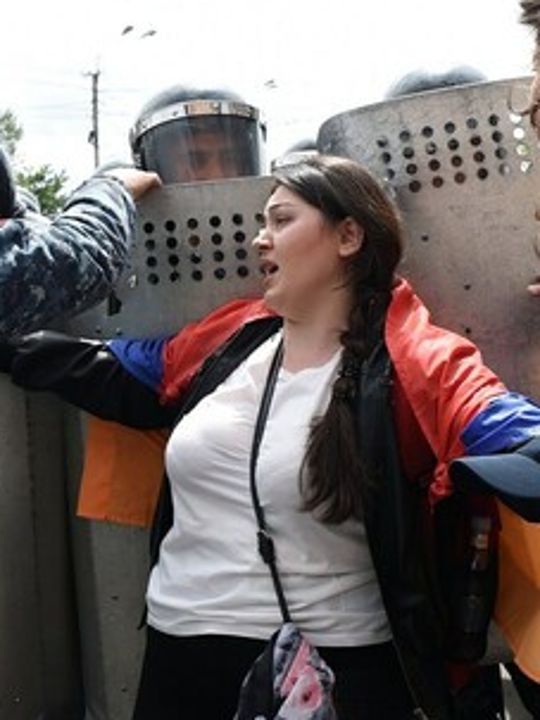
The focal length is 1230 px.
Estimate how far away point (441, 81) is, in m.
4.402
